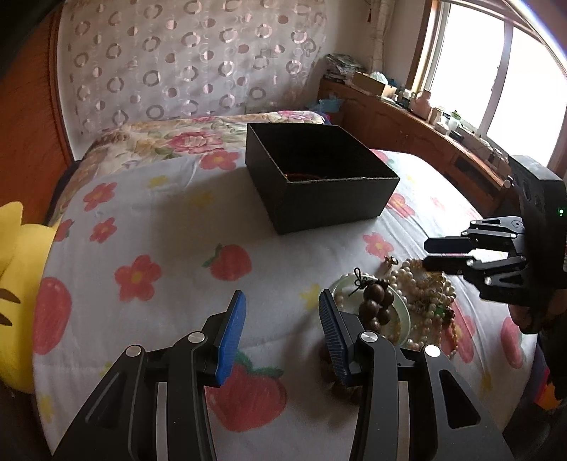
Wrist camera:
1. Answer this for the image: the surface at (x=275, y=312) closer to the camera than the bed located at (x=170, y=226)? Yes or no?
yes
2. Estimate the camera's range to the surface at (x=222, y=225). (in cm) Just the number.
19.3
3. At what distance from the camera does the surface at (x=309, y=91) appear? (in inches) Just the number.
71.3
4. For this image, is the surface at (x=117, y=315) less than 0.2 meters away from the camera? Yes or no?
yes
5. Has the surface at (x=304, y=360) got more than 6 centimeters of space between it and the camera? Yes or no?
yes
